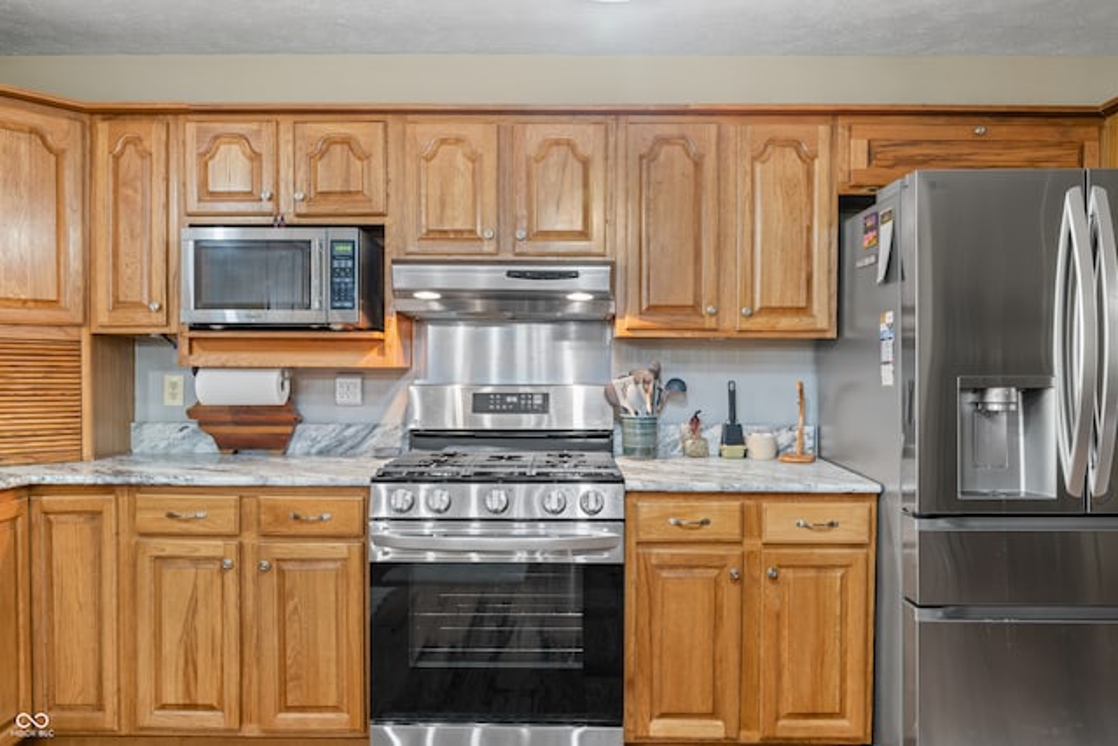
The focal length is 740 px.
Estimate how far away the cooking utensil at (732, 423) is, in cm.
289.8
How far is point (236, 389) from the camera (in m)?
2.73
